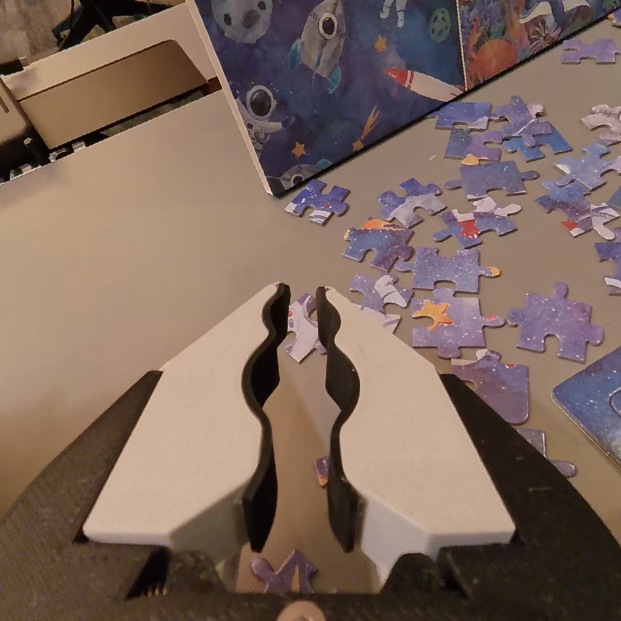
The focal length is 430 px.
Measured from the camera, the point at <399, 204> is 25.1 centimeters away.
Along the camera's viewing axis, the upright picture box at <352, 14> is 24.3 centimeters out.
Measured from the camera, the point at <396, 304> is 21.4 centimeters away.
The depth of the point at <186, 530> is 6.3 centimeters.
